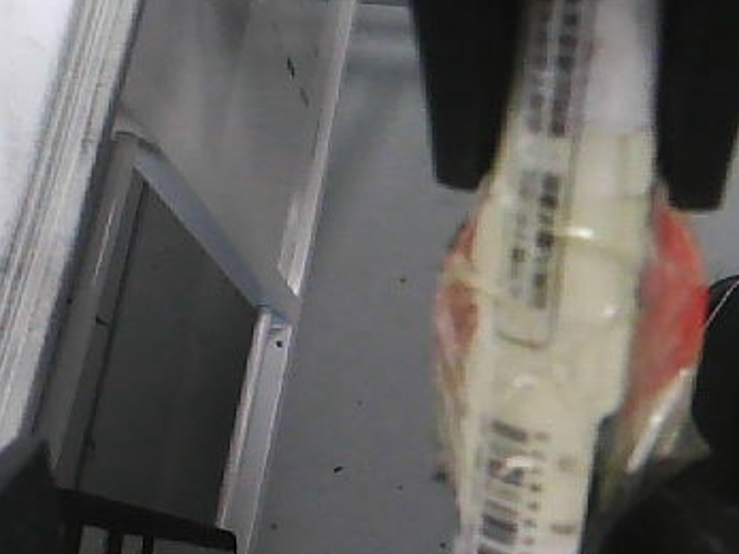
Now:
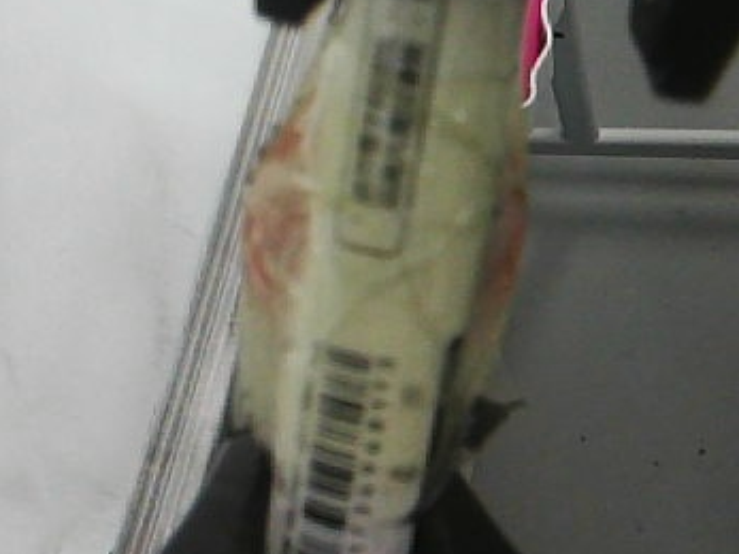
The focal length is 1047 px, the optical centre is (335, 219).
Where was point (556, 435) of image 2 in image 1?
[378, 277]
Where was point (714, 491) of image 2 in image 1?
hidden
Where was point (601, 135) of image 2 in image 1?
out of view
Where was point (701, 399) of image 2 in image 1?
hidden
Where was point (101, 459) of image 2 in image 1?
out of view
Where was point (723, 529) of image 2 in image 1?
hidden
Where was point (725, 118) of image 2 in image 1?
out of view
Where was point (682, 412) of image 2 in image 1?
hidden
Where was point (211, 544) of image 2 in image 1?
on the gripper
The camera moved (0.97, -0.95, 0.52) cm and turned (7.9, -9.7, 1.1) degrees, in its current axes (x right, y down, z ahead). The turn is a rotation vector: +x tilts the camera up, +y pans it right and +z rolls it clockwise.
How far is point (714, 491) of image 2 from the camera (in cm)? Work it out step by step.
In image 1: hidden, so can't triangulate
Estimated depth ~ 103.2 cm
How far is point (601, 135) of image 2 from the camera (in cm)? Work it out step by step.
In image 1: out of view, so can't triangulate
Estimated depth ~ 117.7 cm
